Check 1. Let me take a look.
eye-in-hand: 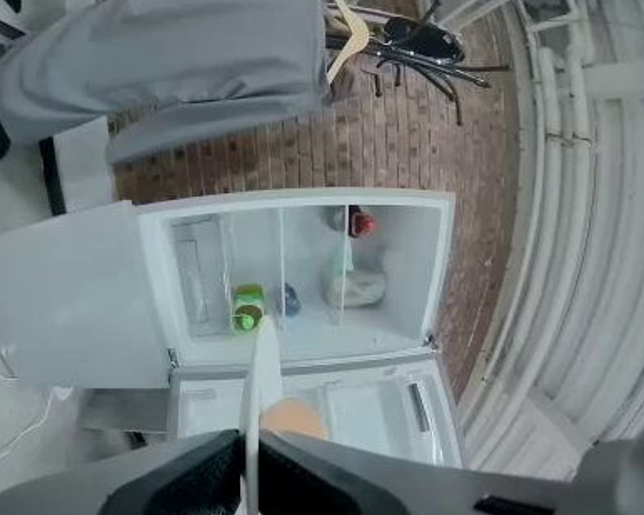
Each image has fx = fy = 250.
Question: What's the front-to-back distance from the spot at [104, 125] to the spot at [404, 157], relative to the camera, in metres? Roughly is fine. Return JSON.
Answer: {"result_m": 0.46}

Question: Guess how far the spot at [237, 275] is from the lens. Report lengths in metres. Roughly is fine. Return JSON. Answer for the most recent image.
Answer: {"result_m": 1.01}

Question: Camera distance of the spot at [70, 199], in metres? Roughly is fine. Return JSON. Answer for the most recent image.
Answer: {"result_m": 0.78}

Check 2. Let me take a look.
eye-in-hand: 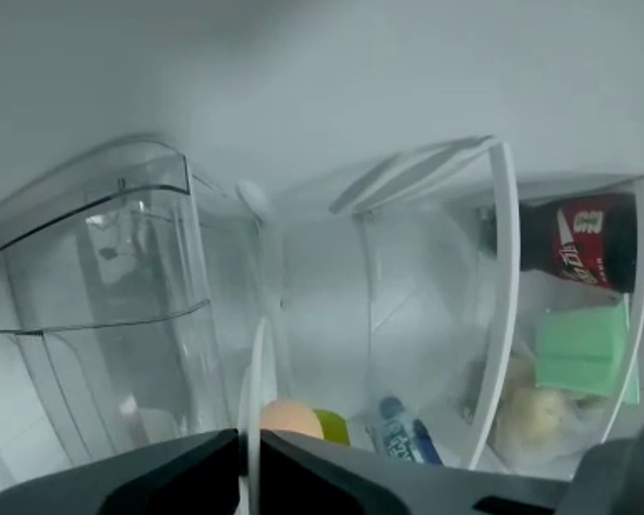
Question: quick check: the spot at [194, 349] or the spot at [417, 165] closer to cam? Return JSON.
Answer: {"result": "spot at [194, 349]"}

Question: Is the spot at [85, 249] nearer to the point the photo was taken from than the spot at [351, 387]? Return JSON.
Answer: {"result": true}

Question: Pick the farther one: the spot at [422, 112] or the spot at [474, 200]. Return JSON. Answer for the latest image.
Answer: {"result": "spot at [474, 200]"}

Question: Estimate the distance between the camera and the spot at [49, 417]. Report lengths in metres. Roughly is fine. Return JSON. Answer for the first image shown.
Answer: {"result_m": 0.48}

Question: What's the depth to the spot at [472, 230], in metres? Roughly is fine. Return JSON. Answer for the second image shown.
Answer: {"result_m": 0.43}

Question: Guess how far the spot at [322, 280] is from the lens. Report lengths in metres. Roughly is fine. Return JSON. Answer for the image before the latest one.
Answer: {"result_m": 1.11}

